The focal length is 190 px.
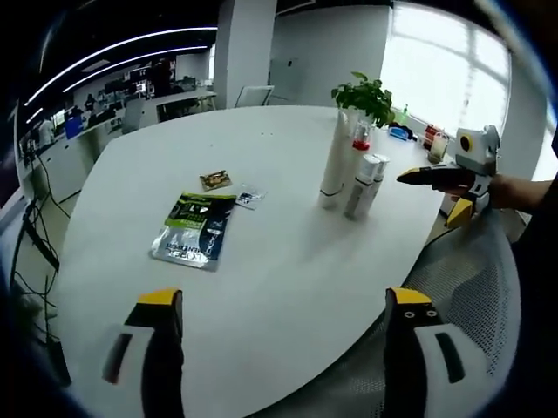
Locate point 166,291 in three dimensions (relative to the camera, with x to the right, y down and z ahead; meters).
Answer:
(-0.069, 0.049, 0.085)

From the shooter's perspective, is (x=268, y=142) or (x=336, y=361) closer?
(x=336, y=361)

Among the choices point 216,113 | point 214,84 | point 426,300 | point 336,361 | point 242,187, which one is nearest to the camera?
point 426,300

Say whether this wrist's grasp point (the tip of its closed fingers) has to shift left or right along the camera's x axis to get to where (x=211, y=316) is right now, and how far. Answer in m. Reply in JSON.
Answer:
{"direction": "left", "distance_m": 0.083}

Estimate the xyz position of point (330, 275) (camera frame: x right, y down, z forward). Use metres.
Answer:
(0.068, 0.096, 0.242)

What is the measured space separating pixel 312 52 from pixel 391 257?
3.374 metres

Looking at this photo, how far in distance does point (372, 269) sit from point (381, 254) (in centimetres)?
3.9

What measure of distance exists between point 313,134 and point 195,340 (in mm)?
752

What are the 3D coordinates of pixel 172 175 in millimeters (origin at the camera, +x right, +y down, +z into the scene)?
(-275, -81, 393)

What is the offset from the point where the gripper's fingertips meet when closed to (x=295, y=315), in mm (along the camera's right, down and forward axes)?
(17, 79, 70)

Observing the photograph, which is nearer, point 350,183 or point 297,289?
point 297,289

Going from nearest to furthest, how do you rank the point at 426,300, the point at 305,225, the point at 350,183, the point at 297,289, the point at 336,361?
1. the point at 426,300
2. the point at 336,361
3. the point at 297,289
4. the point at 305,225
5. the point at 350,183

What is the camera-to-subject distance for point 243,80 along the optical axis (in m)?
2.362

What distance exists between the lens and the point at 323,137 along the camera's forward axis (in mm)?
701

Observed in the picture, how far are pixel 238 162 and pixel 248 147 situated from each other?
106 mm

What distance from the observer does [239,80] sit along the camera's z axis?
2317mm

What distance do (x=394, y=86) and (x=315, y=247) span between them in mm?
2601

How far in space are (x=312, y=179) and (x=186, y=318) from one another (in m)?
0.376

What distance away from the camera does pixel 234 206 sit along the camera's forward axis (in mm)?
331

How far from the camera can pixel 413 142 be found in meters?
1.053

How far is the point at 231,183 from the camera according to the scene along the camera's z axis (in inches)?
15.19

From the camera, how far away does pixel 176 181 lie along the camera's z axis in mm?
375

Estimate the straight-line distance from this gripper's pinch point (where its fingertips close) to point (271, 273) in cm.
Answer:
11.9

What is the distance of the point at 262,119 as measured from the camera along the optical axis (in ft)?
2.717

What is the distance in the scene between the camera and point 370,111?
0.797 m

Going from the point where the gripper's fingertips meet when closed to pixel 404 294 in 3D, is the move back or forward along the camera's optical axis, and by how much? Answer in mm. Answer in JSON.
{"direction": "back", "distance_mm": 44}

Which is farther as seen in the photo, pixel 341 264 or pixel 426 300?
pixel 341 264
